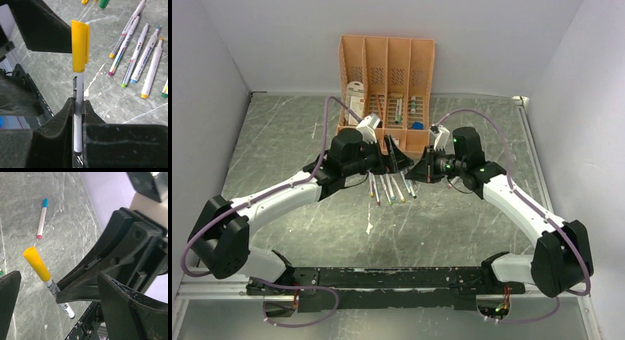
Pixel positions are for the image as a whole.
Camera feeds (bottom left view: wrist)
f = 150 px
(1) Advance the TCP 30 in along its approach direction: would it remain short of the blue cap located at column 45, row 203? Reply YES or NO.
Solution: NO
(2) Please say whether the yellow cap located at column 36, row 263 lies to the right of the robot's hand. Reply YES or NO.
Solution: NO
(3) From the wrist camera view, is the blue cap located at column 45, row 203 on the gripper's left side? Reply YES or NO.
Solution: YES
